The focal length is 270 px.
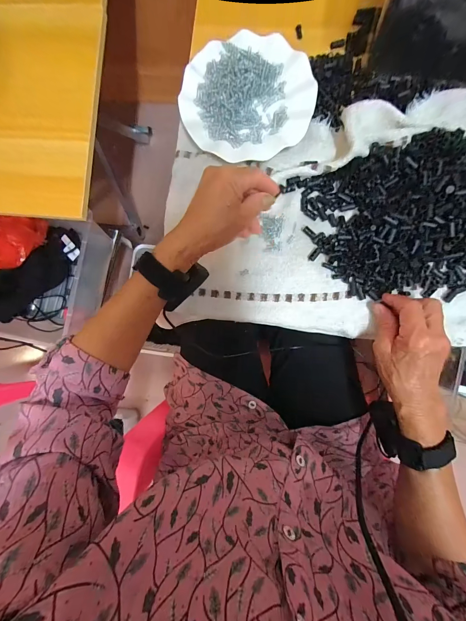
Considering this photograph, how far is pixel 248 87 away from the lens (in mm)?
383

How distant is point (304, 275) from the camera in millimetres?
383

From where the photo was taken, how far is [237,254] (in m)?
0.386

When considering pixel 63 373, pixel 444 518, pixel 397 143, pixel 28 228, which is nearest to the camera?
pixel 63 373

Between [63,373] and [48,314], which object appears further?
[48,314]

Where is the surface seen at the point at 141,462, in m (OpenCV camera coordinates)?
(-0.133, 0.221, 0.399)

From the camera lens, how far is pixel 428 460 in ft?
0.994

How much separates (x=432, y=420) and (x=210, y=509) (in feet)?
0.851

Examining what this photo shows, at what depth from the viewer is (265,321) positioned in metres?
0.384

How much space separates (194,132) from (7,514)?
445 millimetres

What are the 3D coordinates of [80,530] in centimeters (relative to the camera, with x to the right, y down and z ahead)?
(-10.9, 15.8, 19.7)

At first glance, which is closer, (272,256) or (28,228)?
(272,256)

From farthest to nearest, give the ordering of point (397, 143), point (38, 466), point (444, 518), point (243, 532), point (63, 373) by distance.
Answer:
point (397, 143) → point (444, 518) → point (63, 373) → point (243, 532) → point (38, 466)

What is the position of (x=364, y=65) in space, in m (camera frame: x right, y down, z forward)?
(0.183, -0.341, 0.382)

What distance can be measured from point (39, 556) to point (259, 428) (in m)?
0.293

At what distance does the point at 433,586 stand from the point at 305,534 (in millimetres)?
160

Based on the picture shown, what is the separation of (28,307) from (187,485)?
0.673 meters

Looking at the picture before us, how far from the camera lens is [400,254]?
346 mm

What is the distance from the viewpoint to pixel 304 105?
0.375 meters

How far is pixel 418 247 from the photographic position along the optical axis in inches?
13.51

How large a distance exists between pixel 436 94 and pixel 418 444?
1.409ft

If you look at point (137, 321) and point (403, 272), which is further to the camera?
point (403, 272)

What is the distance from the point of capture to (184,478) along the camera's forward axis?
0.817 feet
